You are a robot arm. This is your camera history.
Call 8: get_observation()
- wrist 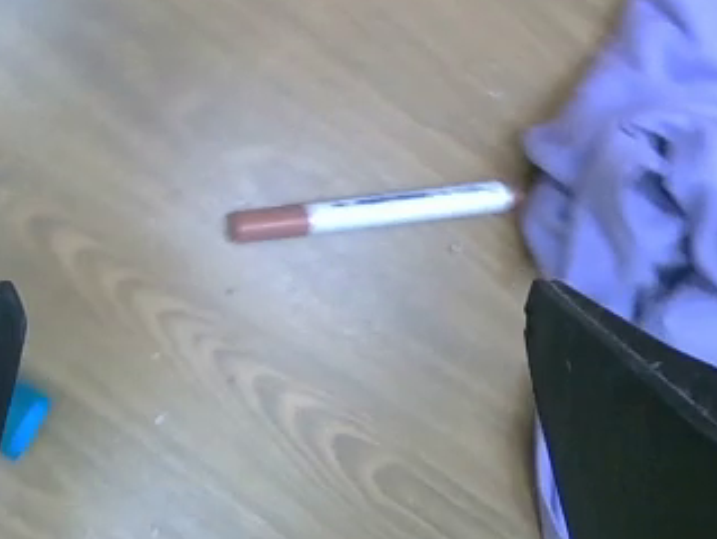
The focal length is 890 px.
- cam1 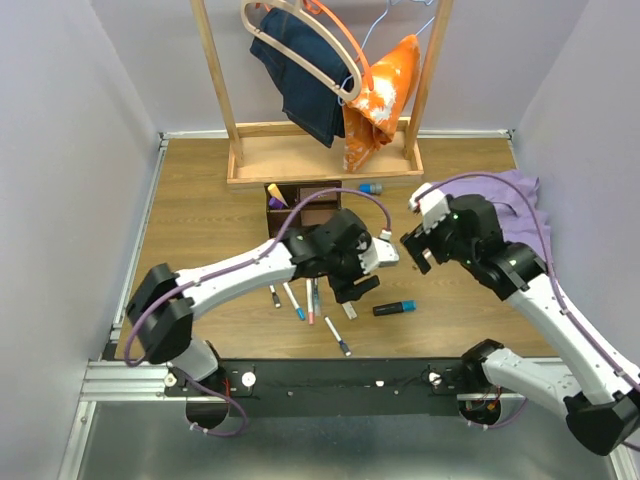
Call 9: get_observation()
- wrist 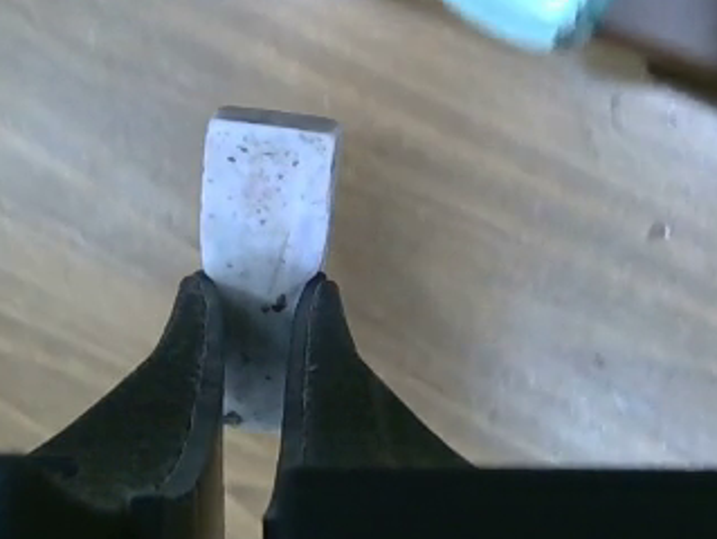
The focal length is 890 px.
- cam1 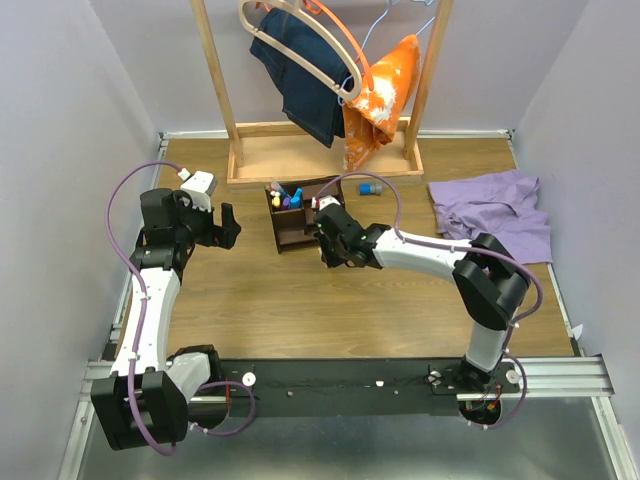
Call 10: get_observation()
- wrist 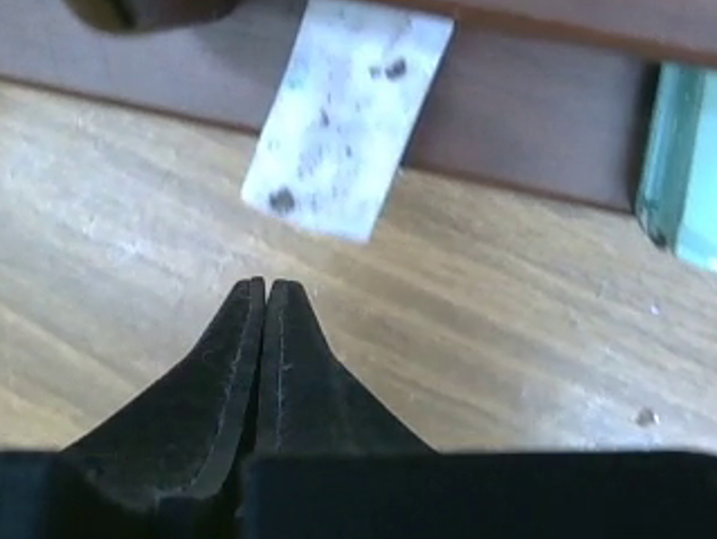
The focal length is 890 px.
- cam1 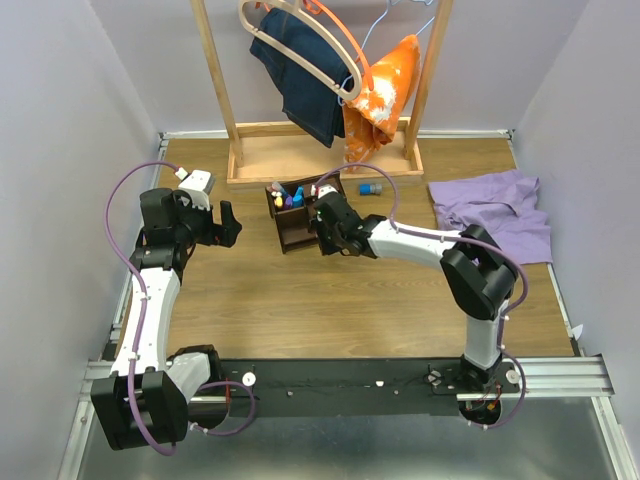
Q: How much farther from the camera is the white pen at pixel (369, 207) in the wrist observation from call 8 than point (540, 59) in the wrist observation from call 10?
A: 0.229 metres
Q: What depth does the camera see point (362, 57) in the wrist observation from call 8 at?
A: 0.362 metres
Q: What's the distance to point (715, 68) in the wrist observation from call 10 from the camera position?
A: 0.092 metres
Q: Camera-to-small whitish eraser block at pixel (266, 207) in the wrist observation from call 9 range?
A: 0.135 metres
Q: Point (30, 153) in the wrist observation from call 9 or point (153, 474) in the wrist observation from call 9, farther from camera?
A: Point (30, 153) in the wrist observation from call 9
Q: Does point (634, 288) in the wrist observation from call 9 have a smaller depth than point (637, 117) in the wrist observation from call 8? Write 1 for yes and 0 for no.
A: 1
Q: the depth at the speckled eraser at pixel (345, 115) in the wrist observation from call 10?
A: 0.124 metres
